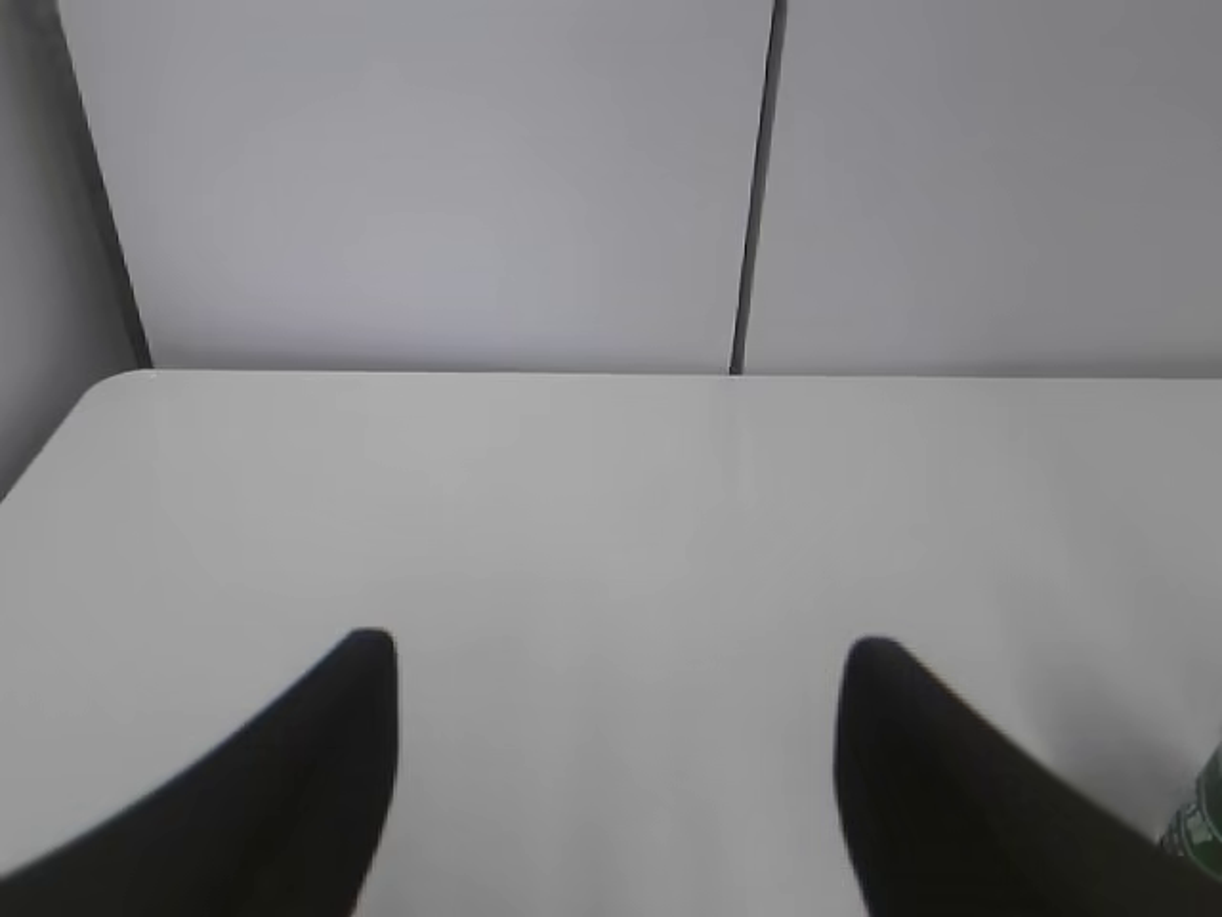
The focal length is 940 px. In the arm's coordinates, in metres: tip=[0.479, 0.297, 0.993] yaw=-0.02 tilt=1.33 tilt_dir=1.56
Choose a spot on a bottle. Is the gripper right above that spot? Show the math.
Bottle: at (1205, 828)
Going straight down, the gripper lands: below the picture
Error right in the picture ~ 0.170 m
Error up in the picture ~ 0.083 m
Picture right, in the arm's axes = (cos(yaw), sin(yaw)) = (cos(-0.02), sin(-0.02)) = (1.000, -0.020)
Picture up, in the arm's axes = (-sin(yaw), cos(yaw)) = (0.020, 1.000)
Move = error right * picture right + error up * picture up = 0.170 * (1.000, -0.020) + 0.083 * (0.020, 1.000) = (0.172, 0.080) m
Goal = tip + move = (0.479, 0.297) + (0.172, 0.080) = (0.651, 0.377) m
Length of the move = sqrt(0.172**2 + 0.080**2) = 0.190 m
Lined up (within 0.02 m)? 0.190 >= 0.02, so no
